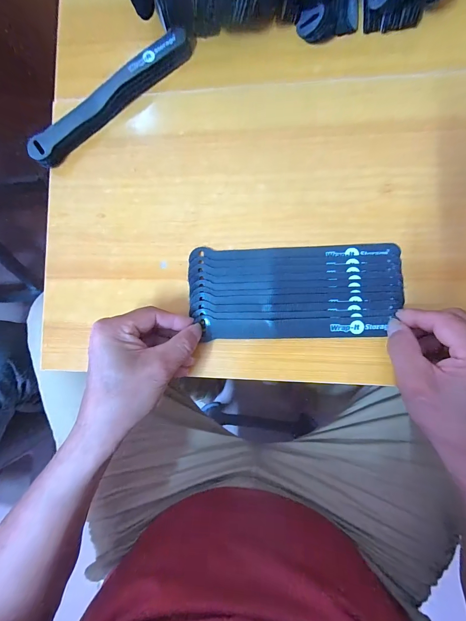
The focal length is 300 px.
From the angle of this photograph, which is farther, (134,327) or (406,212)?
(406,212)

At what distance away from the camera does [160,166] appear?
0.315 meters

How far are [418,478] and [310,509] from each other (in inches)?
5.03

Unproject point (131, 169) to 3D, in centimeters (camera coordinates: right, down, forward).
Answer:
(-10.9, -15.2, 32.0)

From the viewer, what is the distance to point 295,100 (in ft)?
0.975

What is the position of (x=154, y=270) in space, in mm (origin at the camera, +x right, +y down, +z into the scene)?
(-82, -41, 311)

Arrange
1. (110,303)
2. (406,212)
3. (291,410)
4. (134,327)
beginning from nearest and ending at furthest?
(134,327)
(406,212)
(110,303)
(291,410)

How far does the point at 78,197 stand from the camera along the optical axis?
32.6 centimetres

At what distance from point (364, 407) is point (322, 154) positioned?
30.5cm

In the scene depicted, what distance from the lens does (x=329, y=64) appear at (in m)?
0.303

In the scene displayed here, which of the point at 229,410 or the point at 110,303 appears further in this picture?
the point at 229,410

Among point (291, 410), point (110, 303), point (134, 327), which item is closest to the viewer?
point (134, 327)

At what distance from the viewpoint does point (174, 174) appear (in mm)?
312

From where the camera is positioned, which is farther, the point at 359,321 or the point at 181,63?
the point at 181,63

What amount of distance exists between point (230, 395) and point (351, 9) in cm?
74.5

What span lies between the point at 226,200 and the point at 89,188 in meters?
0.151

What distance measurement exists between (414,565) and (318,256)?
1.172 ft

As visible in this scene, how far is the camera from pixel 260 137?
30.3cm

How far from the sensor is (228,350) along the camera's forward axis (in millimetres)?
300

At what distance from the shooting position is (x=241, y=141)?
0.307 meters

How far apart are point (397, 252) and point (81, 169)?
34.2 centimetres

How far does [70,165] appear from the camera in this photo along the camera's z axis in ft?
1.085

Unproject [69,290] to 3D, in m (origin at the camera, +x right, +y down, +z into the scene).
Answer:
(-0.174, -0.022, 0.317)
